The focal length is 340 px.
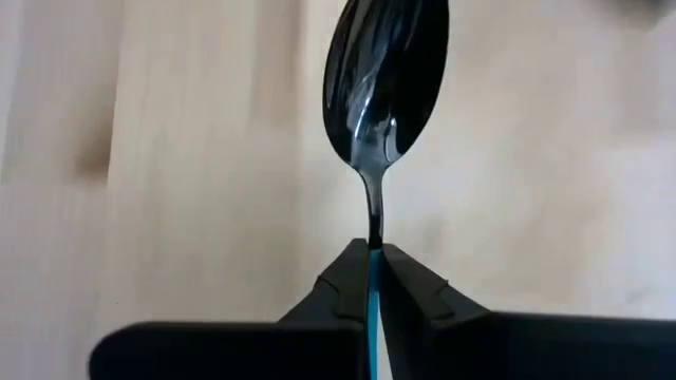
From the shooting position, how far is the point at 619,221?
7.54 inches

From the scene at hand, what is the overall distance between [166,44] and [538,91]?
0.665ft

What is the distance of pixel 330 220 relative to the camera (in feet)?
0.566

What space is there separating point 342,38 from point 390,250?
0.058 m

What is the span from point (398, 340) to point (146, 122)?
0.514 ft

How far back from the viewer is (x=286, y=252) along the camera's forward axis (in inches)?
6.63

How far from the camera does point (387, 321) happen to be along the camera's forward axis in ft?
0.275

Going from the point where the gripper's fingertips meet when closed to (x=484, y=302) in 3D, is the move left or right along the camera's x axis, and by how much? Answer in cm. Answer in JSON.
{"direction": "right", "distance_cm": 6.4}

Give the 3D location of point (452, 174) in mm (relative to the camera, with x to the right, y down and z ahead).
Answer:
(60, -9, 183)

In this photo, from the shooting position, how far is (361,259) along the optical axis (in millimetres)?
87

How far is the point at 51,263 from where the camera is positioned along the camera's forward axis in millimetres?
156

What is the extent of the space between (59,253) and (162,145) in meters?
0.067

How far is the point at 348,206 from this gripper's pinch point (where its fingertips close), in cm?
6.6

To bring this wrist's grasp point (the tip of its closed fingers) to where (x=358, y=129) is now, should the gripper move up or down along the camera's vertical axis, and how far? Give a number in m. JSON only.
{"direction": "up", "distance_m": 0.036}

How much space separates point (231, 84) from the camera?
173 millimetres

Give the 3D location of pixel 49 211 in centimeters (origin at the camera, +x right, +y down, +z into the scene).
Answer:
(-13.5, 0.9, 15.8)

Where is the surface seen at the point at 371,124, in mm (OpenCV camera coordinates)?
(9, -19, 95)

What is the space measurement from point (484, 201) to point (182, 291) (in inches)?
6.27

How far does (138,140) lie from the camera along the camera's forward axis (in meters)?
0.165

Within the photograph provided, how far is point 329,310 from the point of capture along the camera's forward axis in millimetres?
62

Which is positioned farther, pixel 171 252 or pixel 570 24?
pixel 570 24

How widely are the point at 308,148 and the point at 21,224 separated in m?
0.137

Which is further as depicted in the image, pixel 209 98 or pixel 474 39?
pixel 474 39

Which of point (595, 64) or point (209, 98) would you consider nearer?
point (209, 98)

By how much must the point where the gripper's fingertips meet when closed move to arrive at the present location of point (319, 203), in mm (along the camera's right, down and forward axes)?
(-21, -13, 64)
